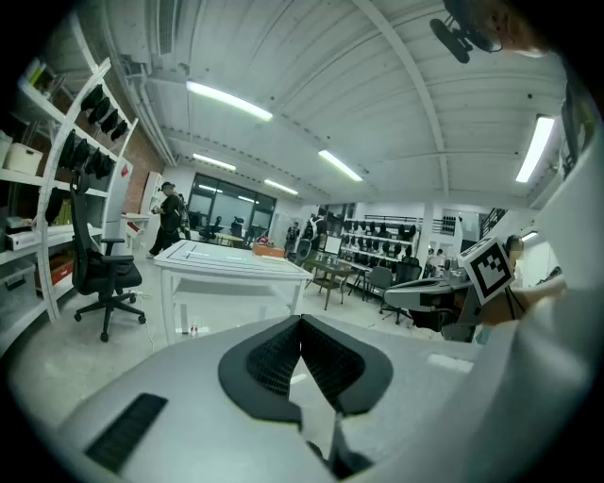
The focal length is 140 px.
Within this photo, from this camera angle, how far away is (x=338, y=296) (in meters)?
2.806

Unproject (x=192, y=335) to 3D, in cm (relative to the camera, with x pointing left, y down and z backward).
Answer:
(92.9, 79.5, -91.8)

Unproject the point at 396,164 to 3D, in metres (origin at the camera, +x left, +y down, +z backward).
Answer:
(-1.880, -1.547, -2.293)

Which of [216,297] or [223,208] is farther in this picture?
[223,208]

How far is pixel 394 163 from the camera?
2294mm

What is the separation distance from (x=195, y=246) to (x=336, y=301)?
2.440 meters

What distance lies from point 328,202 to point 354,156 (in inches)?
105.35

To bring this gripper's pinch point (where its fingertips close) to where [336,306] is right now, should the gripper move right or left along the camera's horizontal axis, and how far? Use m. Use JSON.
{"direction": "right", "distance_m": 0.601}

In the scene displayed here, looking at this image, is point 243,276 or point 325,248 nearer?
point 243,276

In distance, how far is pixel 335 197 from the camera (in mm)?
5054

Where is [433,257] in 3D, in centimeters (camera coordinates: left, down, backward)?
(-327.5, 35.3, -277.5)

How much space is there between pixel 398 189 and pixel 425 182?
77.0 cm

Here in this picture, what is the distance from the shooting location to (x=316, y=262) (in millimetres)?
2433

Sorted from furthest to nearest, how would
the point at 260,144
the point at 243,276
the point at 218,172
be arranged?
the point at 218,172, the point at 260,144, the point at 243,276

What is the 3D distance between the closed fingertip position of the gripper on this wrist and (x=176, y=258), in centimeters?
66.7

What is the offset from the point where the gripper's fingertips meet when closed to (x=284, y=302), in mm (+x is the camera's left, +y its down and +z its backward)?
(118, 337, -779)

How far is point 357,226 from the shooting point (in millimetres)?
3748

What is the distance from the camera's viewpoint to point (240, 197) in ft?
15.922

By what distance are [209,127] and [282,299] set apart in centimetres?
378.6

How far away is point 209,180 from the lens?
167.48 inches

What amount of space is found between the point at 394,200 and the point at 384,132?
2256mm

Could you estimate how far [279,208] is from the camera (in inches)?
209.61

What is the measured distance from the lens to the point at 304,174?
4.098 metres

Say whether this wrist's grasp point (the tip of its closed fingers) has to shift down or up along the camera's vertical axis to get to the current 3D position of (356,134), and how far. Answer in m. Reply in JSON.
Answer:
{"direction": "up", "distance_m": 1.855}

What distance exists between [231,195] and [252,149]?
2120 millimetres

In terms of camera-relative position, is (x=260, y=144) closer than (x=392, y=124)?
No

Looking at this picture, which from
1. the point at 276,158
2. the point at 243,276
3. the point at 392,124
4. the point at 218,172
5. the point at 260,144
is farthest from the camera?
the point at 218,172
